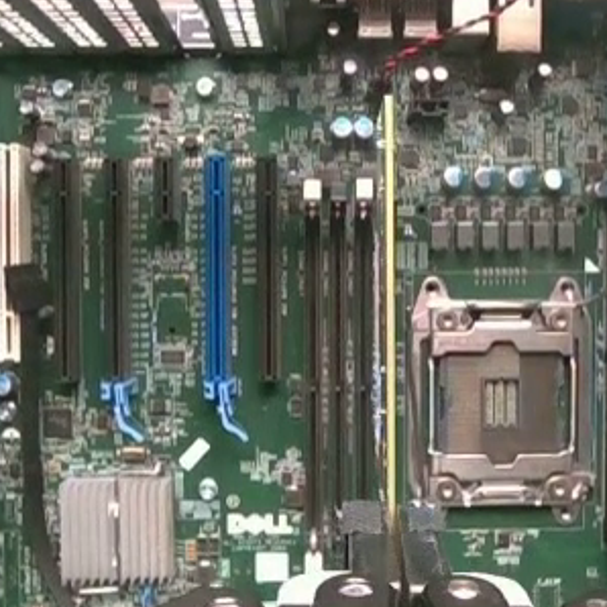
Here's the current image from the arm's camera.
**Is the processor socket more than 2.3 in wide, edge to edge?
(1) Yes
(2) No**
1

